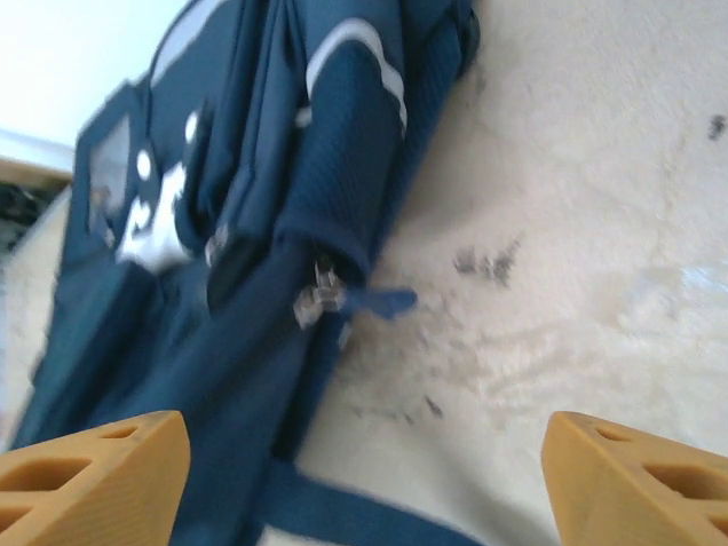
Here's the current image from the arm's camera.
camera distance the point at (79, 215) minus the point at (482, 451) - 15.3 centimeters.
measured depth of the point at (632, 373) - 17.1 centimeters.
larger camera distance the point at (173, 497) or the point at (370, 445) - The point at (370, 445).
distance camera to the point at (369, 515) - 18.8 centimeters.
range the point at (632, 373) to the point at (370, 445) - 13.5 centimeters.
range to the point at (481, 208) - 21.6 centimeters.
